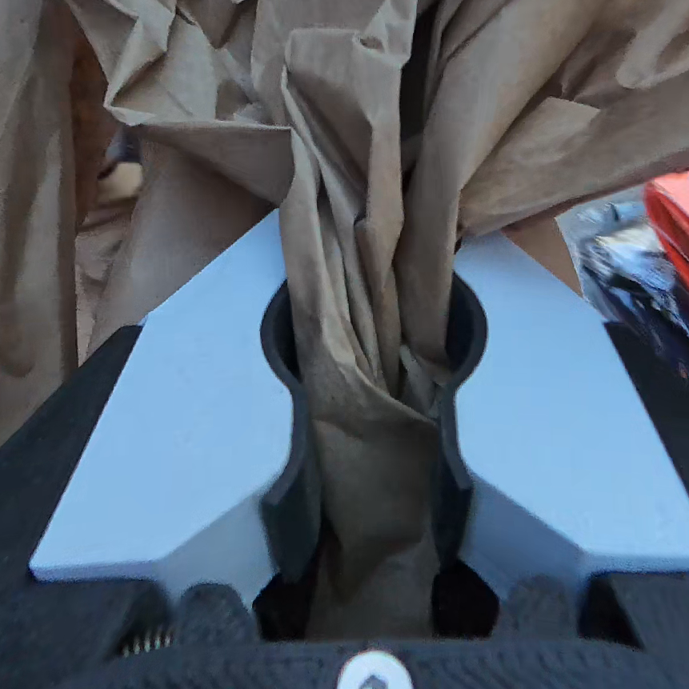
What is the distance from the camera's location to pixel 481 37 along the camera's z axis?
0.08 m

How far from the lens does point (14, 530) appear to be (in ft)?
0.24

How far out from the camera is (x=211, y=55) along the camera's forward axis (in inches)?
4.40

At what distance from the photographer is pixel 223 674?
57 mm

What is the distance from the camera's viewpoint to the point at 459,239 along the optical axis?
10.6 cm

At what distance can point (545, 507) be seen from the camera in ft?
0.23

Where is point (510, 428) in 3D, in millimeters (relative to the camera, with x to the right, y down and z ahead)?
(21, 9, 79)

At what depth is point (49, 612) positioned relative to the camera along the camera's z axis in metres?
0.07

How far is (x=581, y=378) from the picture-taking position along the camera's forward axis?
84 mm

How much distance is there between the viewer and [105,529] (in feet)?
0.24
